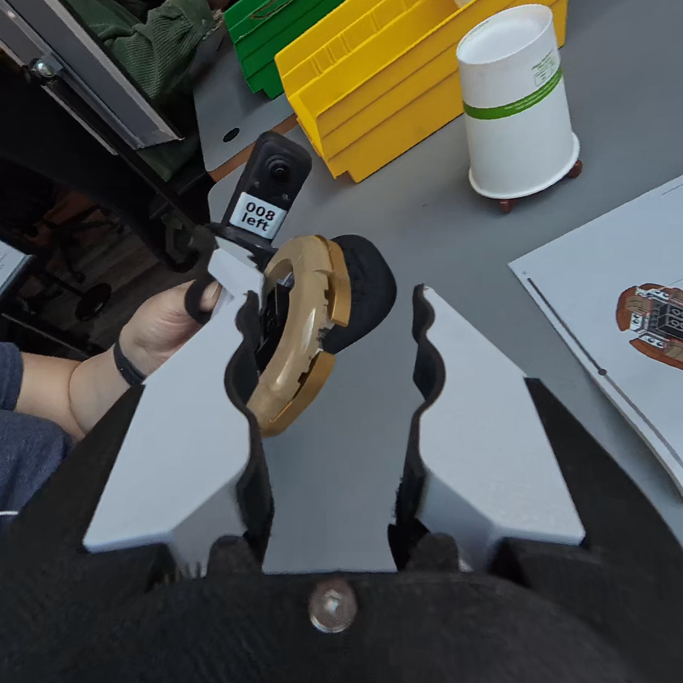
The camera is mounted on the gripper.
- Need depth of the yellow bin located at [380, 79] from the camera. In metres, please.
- around 0.381 metres
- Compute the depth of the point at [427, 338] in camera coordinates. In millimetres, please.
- around 105 millimetres
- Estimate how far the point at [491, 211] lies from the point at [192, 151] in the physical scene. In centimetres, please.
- around 92.3 centimetres
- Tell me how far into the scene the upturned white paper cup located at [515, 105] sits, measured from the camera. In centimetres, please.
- around 27.8 centimetres
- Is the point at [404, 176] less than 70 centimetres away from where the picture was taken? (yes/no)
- yes
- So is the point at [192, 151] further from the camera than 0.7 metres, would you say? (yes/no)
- yes
